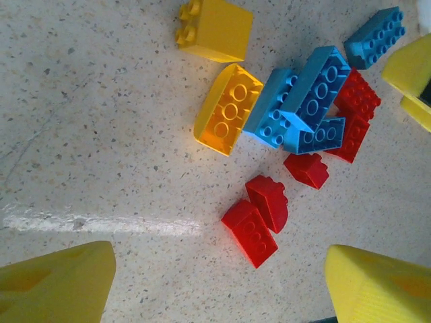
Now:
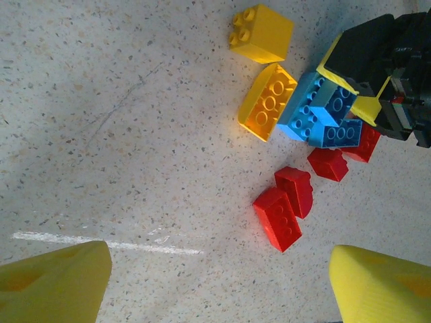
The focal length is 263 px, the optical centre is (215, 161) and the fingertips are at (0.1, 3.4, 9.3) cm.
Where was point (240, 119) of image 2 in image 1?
[195, 132]
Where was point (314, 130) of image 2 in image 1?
[289, 135]
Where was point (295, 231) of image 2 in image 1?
[270, 245]
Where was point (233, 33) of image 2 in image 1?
[179, 29]
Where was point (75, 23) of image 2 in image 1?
out of view
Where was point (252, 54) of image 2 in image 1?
[206, 54]
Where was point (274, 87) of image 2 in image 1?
[235, 92]
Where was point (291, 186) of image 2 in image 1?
[263, 201]
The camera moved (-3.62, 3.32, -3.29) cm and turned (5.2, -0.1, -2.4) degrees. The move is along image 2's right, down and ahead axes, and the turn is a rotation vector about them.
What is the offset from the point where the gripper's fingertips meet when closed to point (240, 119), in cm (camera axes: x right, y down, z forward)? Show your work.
Same point in image 1: (195, 132)
Lens distortion: small
Corrected for the turn = (195, 132) rotated by (-5.2, 0.1, 2.4) degrees = (196, 155)
Parallax in x = 196 - 240 = -44 px
Pixels from centre = 196 - 215 = -19 px
Depth = (focal length * move right - pixels from centre * move ahead) / parallax = (263 * (-3.62) - (-19) * (-3.29)) / (-44) = (-952.06 - 62.51) / (-44) = -1014.57 / (-44) = 23.1 cm
Right of the camera = (x - centre x) * depth / focal length = (240 - 215) * 23.1 / 263 = 2.2 cm
Down from the camera = (y - centre y) * depth / focal length = (119 - 161) * 23.1 / 263 = -3.7 cm
Offset = (right, down, depth) - fingertips = (2.2, -3.7, 23.1) - (0.1, 3.4, 9.3) = (2.1, -7.1, 13.8) cm
Is that point where the fingertips would close? no
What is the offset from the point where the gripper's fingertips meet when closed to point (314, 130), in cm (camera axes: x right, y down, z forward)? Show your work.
Same point in image 1: (289, 135)
Lens distortion: small
Corrected for the turn = (289, 135) rotated by (-5.2, 0.1, 2.4) degrees = (290, 162)
Parallax in y = 162 - 130 = 32 px
Pixels from centre = 162 - 161 = 1 px
Depth = (focal length * move down - pixels from centre * move ahead) / parallax = (263 * 3.32 - 1 * (-3.29)) / 32 = (873.16 - (-3.29)) / 32 = 876.45 / 32 = 27.4 cm
Right of the camera = (x - centre x) * depth / focal length = (314 - 215) * 27.4 / 263 = 10.3 cm
Down from the camera = (y - centre y) * depth / focal length = (130 - 161) * 27.4 / 263 = -3.2 cm
Offset = (right, down, depth) - fingertips = (10.3, -3.2, 27.4) - (0.1, 3.4, 9.3) = (10.2, -6.6, 18.1) cm
Is that point where the fingertips would close? no
